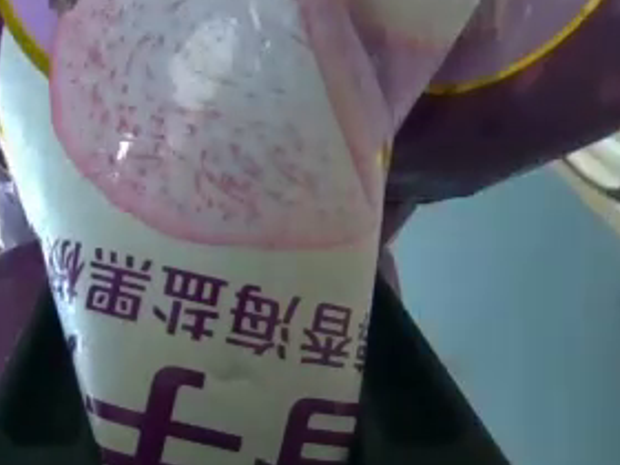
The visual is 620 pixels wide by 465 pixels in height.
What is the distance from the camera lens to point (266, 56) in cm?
7.5

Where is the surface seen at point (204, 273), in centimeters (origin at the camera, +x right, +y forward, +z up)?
(-1.1, 7.6, -0.4)

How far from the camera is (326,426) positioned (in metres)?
0.080

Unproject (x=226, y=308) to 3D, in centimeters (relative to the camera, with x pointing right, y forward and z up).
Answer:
(-0.9, 7.6, -0.8)

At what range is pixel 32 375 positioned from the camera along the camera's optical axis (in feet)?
0.260

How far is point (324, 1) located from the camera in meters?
0.077

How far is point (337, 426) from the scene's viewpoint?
3.16 inches

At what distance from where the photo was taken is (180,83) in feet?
0.245

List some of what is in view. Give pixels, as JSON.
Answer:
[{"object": "chip bag", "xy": [220, 191]}]

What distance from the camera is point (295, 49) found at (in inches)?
2.98

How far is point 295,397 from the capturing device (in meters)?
0.079
